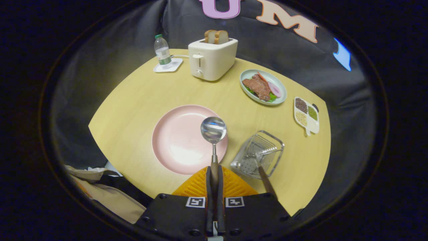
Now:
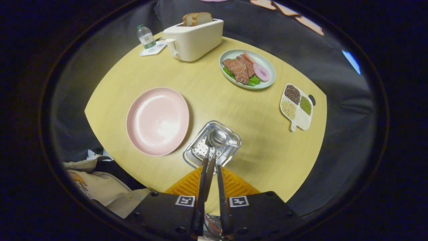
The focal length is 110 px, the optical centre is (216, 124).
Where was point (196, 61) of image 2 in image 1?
[217, 80]
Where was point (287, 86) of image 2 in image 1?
[296, 99]
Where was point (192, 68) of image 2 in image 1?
[215, 87]
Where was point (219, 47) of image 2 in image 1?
[233, 68]
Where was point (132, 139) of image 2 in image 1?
[159, 158]
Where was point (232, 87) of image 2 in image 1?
[255, 104]
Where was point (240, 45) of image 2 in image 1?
[250, 65]
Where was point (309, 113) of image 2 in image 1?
[316, 119]
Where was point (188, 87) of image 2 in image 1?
[216, 105]
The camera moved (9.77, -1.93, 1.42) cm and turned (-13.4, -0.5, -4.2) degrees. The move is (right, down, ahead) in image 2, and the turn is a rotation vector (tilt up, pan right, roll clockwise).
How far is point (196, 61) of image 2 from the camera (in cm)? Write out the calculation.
Same point in image 1: (217, 80)
Lens distortion: too large to triangulate
Estimated depth ~ 33.6 cm
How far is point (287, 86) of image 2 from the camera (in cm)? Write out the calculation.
Same point in image 1: (296, 99)
Lens distortion: too large to triangulate
Estimated depth ~ 31.9 cm
